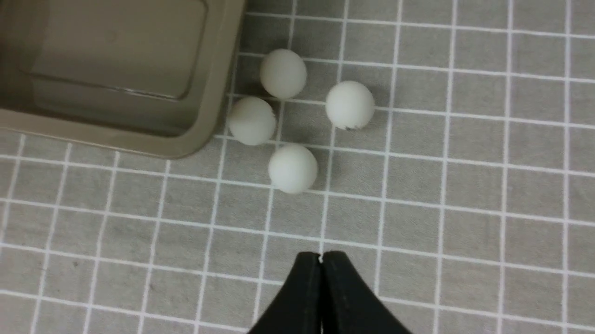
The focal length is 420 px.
The ball at column 284, row 73 is approximately 0.04 m in width.
The ball at column 284, row 73 is at a depth of 0.35 m.
